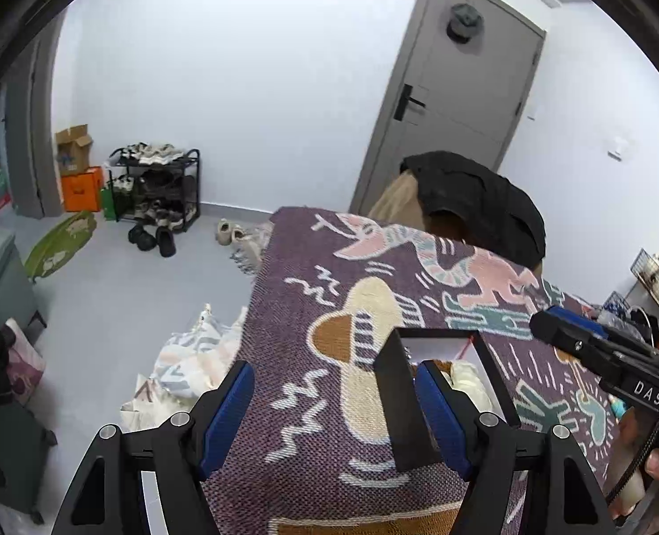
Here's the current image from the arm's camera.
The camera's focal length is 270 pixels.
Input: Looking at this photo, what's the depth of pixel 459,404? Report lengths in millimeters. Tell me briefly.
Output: About 69 millimeters.
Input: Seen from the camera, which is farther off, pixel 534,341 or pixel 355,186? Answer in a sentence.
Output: That would be pixel 355,186.
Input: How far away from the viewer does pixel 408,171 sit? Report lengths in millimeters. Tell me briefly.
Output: 677 millimeters.
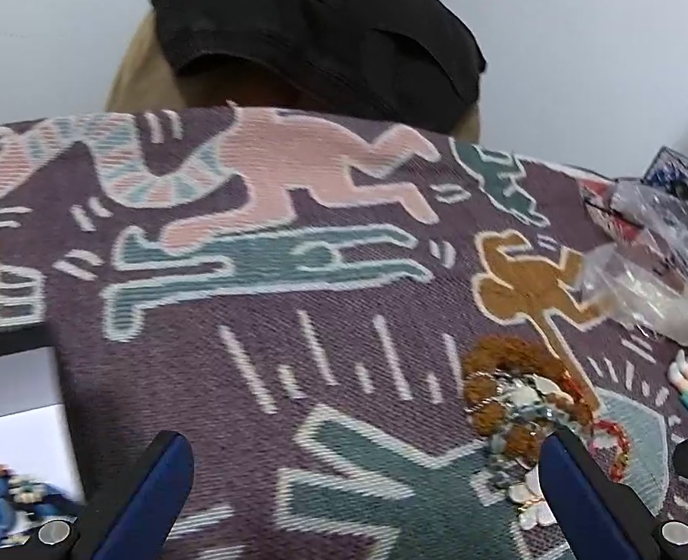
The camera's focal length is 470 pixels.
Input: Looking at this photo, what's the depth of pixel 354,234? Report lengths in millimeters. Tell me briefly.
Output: About 350 millimeters.
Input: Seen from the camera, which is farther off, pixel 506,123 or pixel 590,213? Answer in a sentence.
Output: That would be pixel 506,123.
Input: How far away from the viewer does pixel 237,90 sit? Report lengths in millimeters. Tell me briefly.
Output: 544 millimeters.
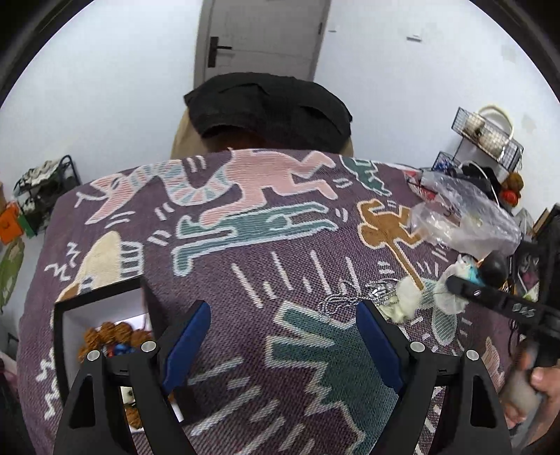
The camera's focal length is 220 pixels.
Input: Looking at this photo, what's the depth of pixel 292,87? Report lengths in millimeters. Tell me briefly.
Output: About 497 millimeters.
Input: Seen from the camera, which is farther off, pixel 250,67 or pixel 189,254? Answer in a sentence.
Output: That would be pixel 250,67.
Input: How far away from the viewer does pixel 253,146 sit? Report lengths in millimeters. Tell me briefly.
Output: 547 millimeters.
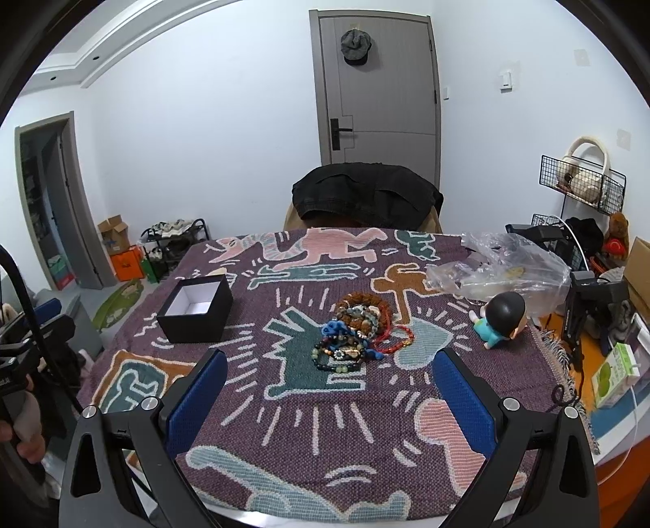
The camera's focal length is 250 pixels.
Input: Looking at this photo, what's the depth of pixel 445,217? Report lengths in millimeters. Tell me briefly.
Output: About 1657 millimeters.
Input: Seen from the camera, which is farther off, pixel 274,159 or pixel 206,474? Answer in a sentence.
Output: That would be pixel 274,159.
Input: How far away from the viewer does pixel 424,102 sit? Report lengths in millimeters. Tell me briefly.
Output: 1362 millimeters.
